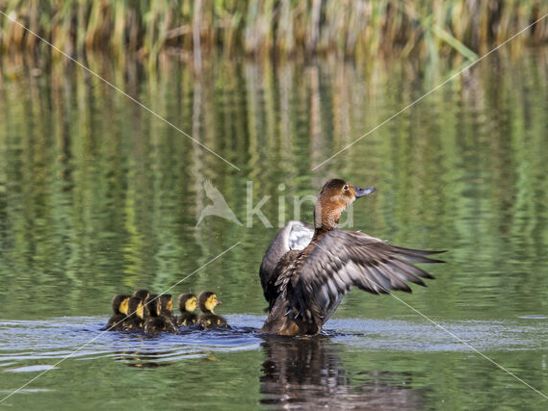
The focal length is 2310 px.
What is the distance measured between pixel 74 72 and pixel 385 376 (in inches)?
1386

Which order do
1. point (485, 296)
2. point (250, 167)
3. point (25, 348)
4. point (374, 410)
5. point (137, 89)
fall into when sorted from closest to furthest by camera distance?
point (374, 410), point (25, 348), point (485, 296), point (250, 167), point (137, 89)

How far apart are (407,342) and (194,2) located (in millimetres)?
28949

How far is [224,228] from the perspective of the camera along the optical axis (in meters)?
19.9

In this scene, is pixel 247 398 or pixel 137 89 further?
pixel 137 89

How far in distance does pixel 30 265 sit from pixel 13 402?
6592mm

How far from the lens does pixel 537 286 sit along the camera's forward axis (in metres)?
15.0

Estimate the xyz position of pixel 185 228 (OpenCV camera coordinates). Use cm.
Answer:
(-76, 20, 1969)

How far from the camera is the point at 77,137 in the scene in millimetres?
29909

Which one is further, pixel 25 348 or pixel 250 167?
pixel 250 167

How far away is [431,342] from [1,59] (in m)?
34.5

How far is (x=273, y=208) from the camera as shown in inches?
830

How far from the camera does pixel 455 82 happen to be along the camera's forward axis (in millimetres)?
41028

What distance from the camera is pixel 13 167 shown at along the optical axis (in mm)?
25487

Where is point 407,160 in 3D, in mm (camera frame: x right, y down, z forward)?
(1492, -504, 25702)

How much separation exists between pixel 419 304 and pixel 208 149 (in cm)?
1328

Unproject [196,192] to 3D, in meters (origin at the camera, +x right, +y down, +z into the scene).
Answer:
(-0.76, -0.12, 22.63)

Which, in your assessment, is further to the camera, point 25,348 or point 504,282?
point 504,282

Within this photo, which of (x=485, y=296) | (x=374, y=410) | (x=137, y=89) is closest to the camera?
(x=374, y=410)

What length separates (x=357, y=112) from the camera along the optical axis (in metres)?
33.1

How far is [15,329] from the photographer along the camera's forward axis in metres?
13.1

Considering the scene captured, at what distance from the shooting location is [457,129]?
30.0 meters

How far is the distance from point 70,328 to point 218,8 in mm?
30332
